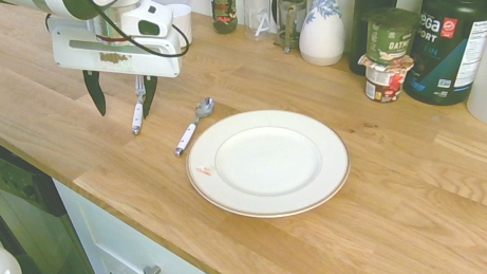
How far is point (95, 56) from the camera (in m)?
0.662
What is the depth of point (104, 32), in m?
0.609
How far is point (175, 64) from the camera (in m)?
0.670
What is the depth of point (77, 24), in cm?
63.6
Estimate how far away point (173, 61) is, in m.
0.666
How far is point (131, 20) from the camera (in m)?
0.605
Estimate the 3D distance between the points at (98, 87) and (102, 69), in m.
0.047
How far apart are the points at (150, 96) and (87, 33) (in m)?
0.142
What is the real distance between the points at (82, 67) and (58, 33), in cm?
6.2
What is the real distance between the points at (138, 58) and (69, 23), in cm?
11.2
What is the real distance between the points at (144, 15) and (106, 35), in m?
0.063
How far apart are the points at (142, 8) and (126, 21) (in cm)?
3.7
